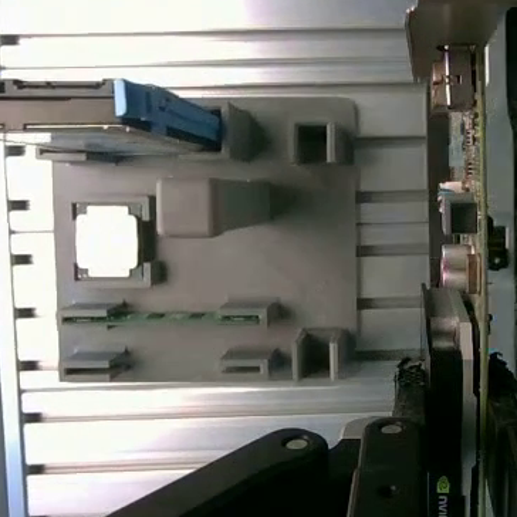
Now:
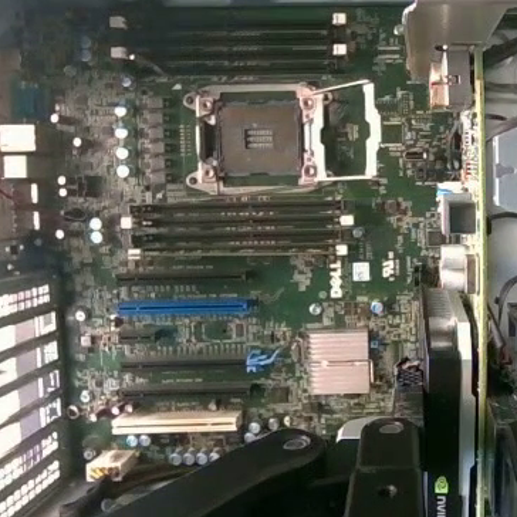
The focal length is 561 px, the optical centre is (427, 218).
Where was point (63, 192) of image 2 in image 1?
hidden
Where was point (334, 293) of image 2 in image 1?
out of view
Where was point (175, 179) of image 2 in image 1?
out of view
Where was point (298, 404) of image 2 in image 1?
out of view
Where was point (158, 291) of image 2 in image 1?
out of view
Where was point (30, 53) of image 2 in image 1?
hidden
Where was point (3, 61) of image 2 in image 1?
hidden
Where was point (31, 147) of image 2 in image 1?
hidden
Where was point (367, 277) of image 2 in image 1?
out of view
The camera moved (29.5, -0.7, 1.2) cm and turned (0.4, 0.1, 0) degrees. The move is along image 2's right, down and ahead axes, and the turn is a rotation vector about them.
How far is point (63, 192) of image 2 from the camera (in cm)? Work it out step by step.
Same point in image 1: hidden, so can't triangulate
Depth by eye ≈ 37.5 cm
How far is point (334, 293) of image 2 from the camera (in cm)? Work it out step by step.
Same point in image 1: out of view, so can't triangulate
Depth by eye ≈ 39.6 cm
